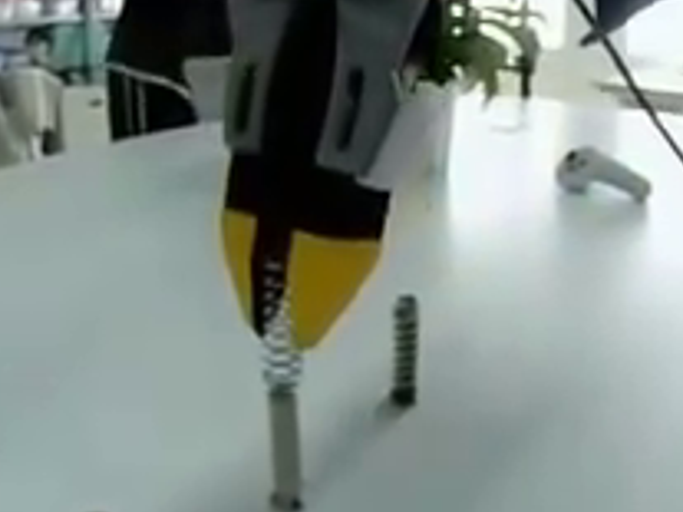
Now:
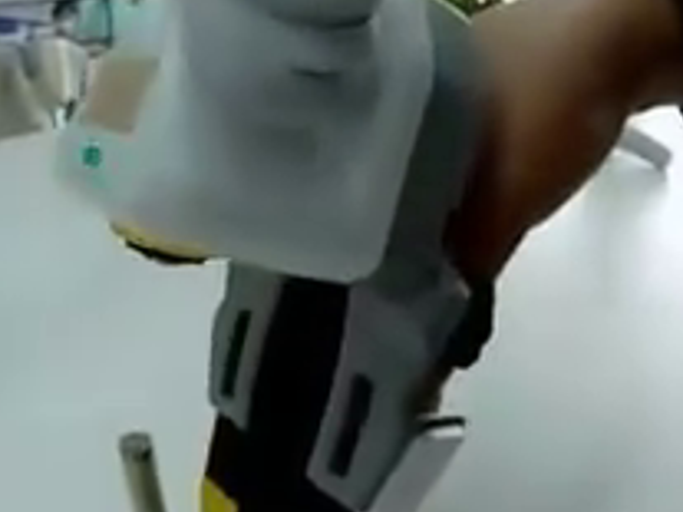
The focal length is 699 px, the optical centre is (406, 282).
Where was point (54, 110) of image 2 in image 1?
[29, 141]
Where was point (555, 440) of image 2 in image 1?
[545, 489]
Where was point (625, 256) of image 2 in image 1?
[609, 291]
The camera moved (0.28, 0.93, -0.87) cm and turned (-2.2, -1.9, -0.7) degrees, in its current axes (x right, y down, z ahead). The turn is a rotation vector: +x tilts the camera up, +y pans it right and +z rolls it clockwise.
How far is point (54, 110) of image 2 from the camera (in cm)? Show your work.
Same point in image 1: (29, 141)
Lens distortion: too large to triangulate
Depth by eye ≈ 258.9 cm
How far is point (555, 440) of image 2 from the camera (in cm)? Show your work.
Same point in image 1: (545, 489)
Lens distortion: too large to triangulate
Depth by eye ≈ 30.6 cm
